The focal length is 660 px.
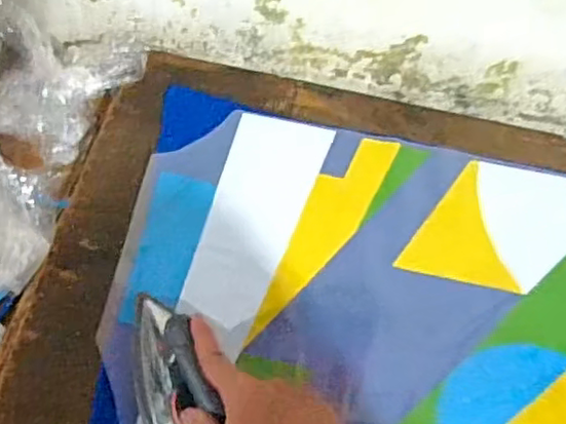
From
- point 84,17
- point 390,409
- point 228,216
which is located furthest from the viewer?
point 84,17

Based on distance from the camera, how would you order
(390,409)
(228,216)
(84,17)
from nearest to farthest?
(390,409)
(228,216)
(84,17)

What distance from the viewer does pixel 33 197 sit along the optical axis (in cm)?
67.8

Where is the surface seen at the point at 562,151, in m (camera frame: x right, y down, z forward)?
(0.310, -0.071, 0.854)

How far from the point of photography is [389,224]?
2.418ft

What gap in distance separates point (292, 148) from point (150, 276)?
22.9 cm

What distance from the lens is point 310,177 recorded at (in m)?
0.748

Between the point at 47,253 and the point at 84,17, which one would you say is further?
the point at 84,17

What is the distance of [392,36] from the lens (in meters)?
0.770

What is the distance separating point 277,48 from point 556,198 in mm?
345

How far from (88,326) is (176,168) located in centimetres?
19.9

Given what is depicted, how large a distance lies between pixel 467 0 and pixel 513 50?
0.281ft

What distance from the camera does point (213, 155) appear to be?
73.0 centimetres

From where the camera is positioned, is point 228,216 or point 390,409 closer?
point 390,409

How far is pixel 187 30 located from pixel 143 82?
8.2 cm

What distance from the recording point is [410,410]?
0.635 m

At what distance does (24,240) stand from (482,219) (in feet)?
1.587

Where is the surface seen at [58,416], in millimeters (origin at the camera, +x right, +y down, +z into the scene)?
(-201, 183, 563)

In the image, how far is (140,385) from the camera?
1.925 ft

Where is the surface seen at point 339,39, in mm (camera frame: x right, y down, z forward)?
(57, -196, 778)

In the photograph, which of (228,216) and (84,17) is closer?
(228,216)

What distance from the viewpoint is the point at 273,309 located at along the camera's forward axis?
0.661 metres

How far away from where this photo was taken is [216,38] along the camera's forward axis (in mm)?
791
